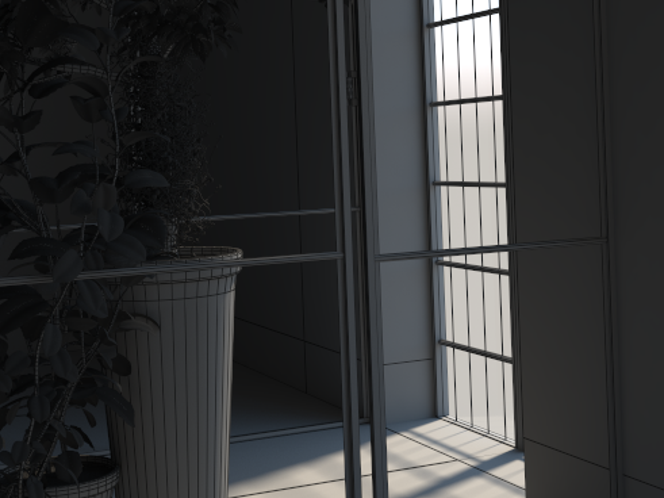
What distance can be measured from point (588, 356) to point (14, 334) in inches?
229

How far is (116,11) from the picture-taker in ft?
10.7

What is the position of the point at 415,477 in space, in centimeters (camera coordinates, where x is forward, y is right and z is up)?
(537, 37, -100)

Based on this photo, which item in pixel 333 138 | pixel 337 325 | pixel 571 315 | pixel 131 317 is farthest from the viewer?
pixel 337 325

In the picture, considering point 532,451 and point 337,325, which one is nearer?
point 532,451

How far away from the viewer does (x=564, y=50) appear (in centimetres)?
425

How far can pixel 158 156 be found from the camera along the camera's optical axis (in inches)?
167

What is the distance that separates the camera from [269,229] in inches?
303

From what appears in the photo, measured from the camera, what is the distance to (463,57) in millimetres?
6023

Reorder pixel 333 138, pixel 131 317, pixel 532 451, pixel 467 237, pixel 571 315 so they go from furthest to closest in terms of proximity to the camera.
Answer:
pixel 467 237
pixel 532 451
pixel 571 315
pixel 131 317
pixel 333 138

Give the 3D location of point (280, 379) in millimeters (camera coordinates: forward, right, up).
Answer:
(7680, -323, -820)

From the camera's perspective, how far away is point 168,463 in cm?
429

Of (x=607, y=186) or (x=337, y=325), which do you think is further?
(x=337, y=325)

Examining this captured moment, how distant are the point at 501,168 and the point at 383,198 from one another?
78cm

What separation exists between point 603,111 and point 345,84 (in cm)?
97

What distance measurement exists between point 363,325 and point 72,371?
111 inches

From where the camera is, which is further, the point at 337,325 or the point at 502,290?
the point at 337,325

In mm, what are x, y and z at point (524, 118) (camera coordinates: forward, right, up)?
(4524, 731, 496)

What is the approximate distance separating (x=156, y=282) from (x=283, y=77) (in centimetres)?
335

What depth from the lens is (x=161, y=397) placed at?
426 centimetres

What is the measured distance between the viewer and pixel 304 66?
6976 millimetres

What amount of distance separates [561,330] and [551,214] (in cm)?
43

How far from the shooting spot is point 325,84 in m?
6.72
